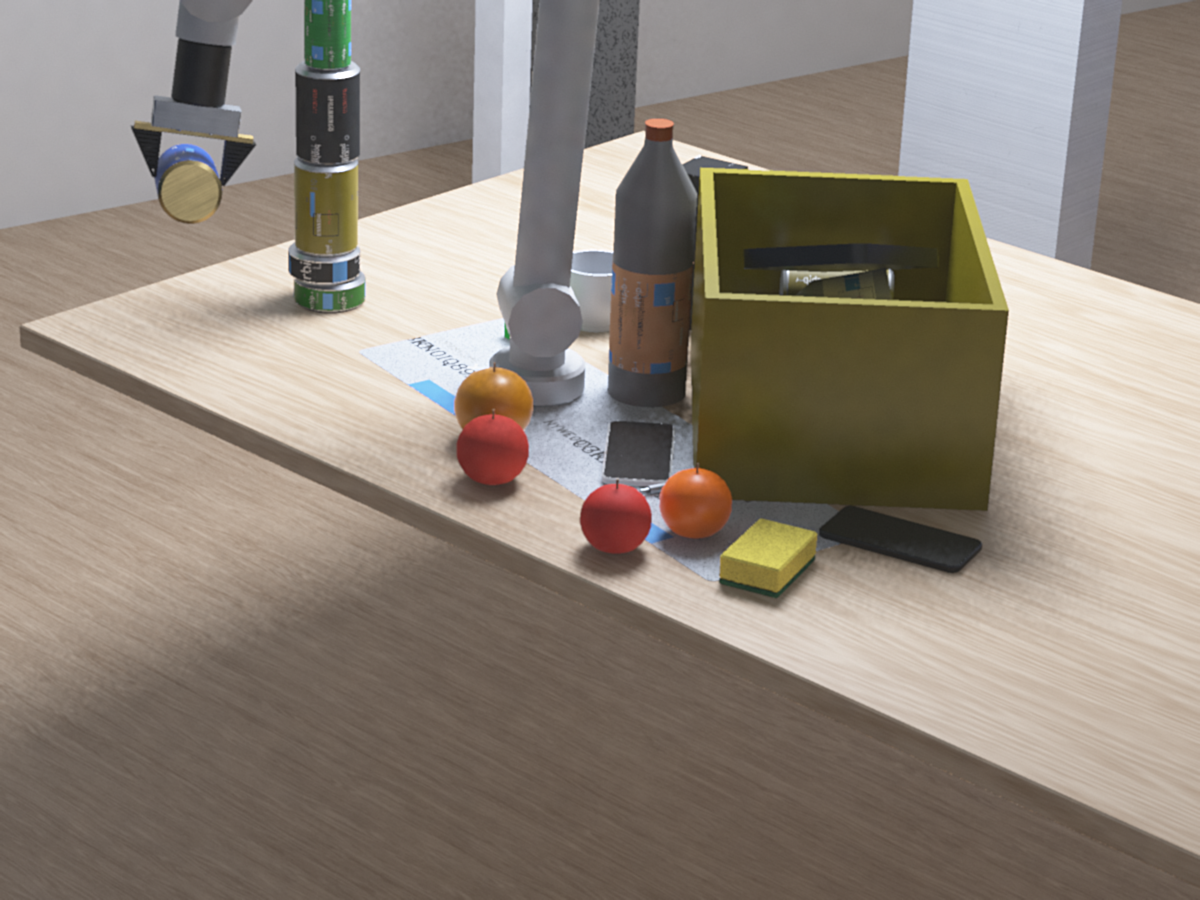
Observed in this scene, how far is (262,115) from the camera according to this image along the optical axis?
5.40m

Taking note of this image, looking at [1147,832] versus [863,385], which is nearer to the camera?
[1147,832]

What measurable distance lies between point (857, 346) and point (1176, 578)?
385 millimetres

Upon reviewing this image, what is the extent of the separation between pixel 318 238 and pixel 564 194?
391 millimetres

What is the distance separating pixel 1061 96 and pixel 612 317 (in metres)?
1.56

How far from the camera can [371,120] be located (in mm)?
5567

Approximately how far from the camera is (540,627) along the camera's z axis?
378.2 centimetres

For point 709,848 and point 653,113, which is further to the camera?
point 653,113

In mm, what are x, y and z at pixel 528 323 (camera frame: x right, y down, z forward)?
(-77, -136, 2938)

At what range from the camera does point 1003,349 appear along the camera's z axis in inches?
106.48

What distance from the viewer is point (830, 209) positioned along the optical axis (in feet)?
10.02

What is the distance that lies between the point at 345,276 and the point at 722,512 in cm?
71.8

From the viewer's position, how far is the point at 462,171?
5544 millimetres

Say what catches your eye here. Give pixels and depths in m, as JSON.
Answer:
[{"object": "can", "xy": [326, 209], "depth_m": 3.146}]

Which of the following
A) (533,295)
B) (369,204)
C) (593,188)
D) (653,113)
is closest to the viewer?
(533,295)

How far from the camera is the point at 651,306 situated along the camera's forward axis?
9.637 feet

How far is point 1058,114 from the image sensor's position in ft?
14.14

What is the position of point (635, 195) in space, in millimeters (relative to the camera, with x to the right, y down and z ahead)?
(38, -271, 2897)
